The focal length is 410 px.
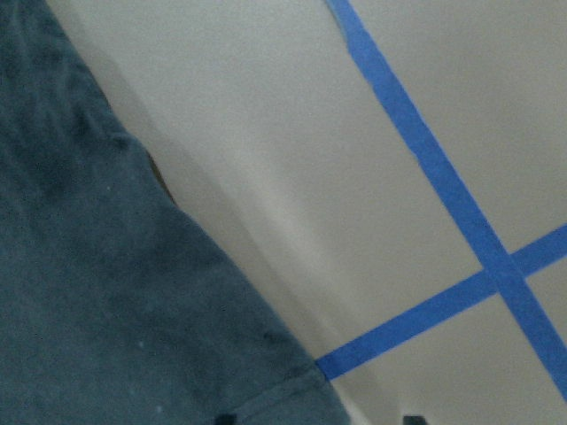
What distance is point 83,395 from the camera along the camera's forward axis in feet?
0.573

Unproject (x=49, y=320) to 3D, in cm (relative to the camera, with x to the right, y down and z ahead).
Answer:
(-10.1, 4.7, 17.6)

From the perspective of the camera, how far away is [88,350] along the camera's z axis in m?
0.174

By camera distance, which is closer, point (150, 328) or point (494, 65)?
point (494, 65)

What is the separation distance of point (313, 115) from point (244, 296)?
7.7cm

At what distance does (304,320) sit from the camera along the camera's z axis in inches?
6.42

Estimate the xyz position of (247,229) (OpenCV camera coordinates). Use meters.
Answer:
(-0.015, 0.008, 0.166)

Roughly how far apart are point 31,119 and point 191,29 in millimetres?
81

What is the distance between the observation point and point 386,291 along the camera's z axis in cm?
15.7

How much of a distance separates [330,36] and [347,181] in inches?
2.23

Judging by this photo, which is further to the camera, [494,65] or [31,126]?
[31,126]

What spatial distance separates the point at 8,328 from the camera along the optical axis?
0.178m

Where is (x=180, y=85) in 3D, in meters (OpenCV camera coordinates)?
(-0.043, -0.052, 0.170)

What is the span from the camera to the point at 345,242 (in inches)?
6.29

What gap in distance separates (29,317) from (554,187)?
0.710 ft

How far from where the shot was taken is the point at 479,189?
15.1cm

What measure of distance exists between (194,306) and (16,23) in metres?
0.147

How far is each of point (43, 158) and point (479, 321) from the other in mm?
190

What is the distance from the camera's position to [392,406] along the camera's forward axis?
0.158 m

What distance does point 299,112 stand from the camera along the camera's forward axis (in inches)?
6.36
